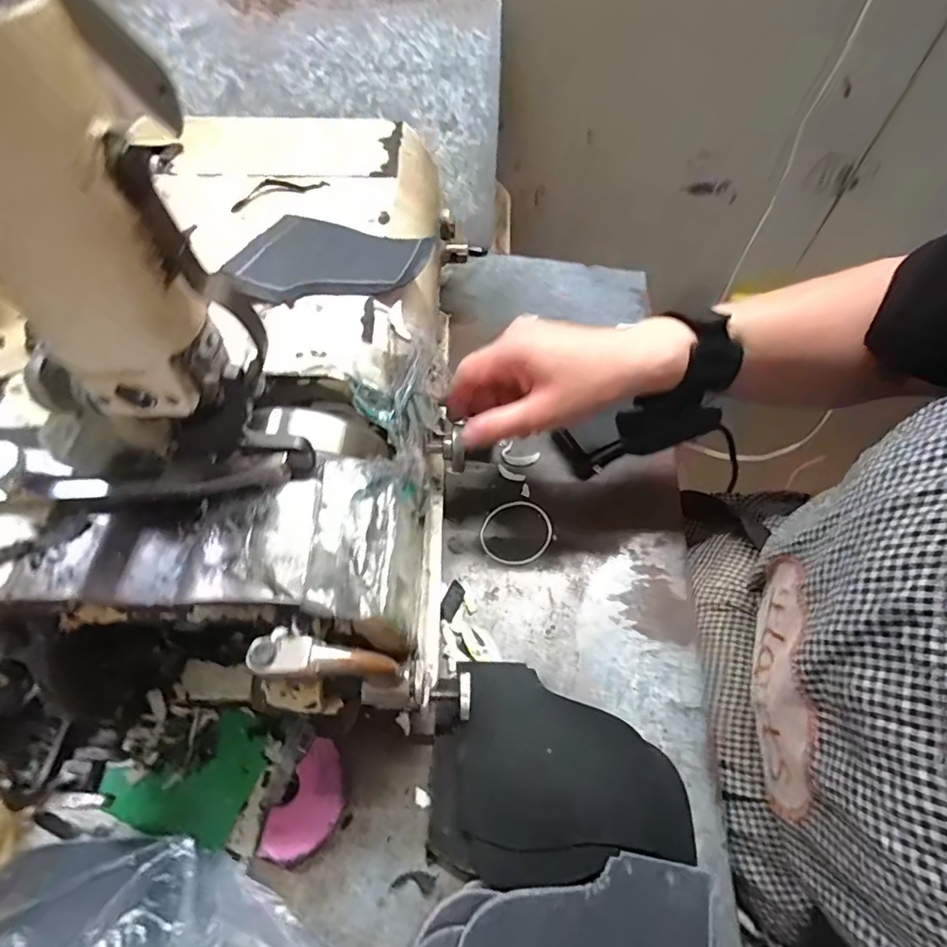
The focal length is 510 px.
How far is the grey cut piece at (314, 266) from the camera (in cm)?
33.3
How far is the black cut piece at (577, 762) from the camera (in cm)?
28.6
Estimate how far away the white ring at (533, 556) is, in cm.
38.4
